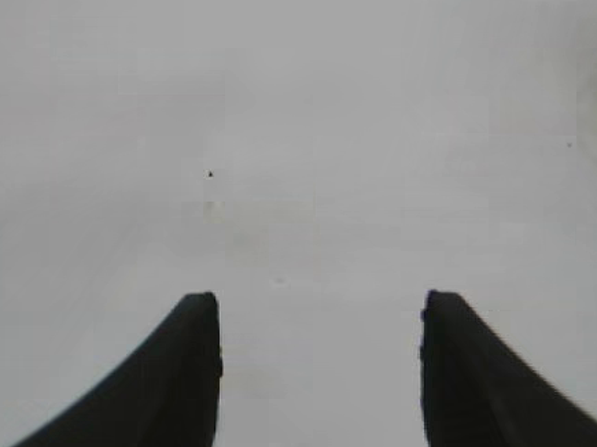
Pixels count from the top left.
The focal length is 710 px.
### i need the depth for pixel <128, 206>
Roughly 398 millimetres.

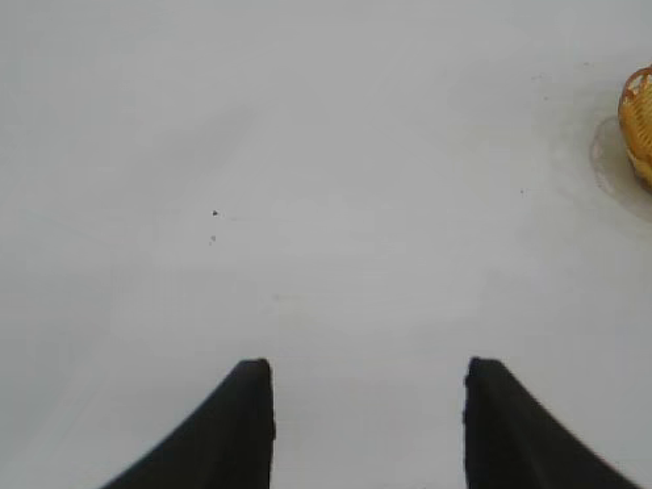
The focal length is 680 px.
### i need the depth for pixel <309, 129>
Roughly 452 millimetres.

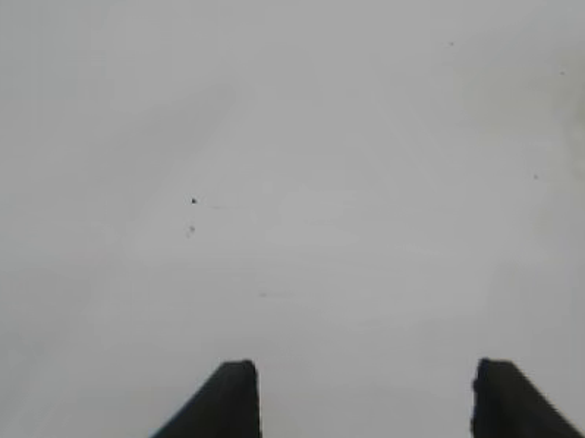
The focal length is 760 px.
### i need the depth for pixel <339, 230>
Roughly 398 millimetres.

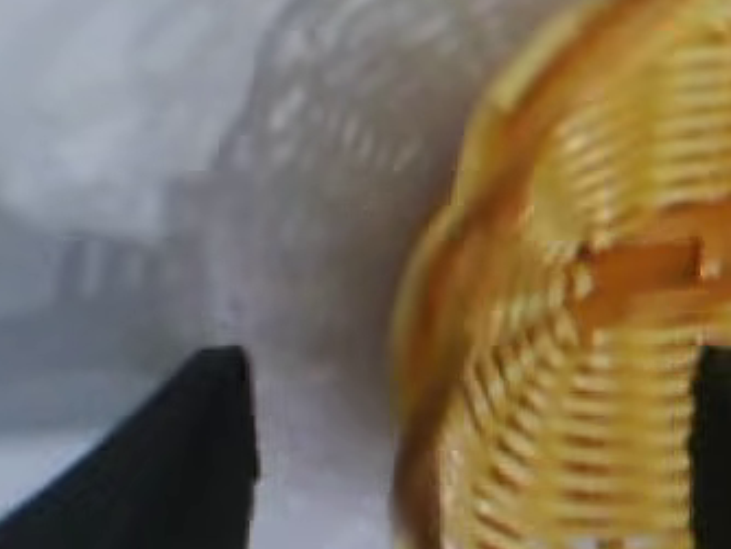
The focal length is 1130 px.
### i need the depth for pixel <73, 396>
Roughly 136 millimetres.

